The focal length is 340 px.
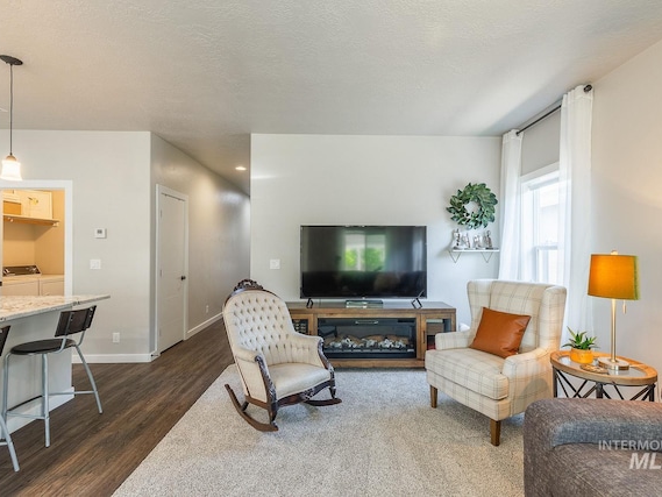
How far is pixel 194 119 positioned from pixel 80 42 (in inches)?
54.1

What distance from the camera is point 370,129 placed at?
151 inches

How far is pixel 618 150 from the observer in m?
2.43

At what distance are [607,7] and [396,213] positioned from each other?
8.25 feet

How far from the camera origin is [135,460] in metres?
2.15

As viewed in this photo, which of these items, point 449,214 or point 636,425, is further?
point 449,214

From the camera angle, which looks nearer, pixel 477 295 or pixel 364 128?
pixel 477 295

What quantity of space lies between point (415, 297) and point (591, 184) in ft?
6.24

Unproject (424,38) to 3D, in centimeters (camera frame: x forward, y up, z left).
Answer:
(213, 132, -59)

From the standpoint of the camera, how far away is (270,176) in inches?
159

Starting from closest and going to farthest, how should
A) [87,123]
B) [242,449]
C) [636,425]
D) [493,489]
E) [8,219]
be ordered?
[636,425] < [493,489] < [242,449] < [87,123] < [8,219]

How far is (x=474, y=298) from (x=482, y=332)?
38 centimetres

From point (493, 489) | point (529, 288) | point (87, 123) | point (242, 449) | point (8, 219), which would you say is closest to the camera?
point (493, 489)

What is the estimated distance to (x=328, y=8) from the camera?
1872mm

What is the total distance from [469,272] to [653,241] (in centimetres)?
196

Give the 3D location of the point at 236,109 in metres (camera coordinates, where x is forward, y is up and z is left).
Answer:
(3.32, 1.34, 0.91)

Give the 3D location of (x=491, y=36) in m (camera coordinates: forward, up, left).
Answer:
(2.09, 1.32, -1.00)

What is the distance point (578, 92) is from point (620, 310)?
1.74 metres

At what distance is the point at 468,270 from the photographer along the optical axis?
4046 millimetres

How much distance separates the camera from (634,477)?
1.17m

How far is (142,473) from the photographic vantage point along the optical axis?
2.00 metres

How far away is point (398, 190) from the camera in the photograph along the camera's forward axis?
160 inches

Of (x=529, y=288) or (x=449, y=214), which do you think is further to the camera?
(x=449, y=214)
